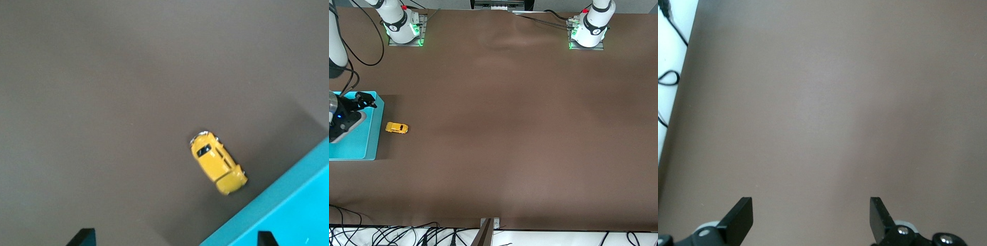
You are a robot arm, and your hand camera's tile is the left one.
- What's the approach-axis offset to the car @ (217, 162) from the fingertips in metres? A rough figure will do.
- About 0.25 m
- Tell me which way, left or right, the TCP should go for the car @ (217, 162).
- Right
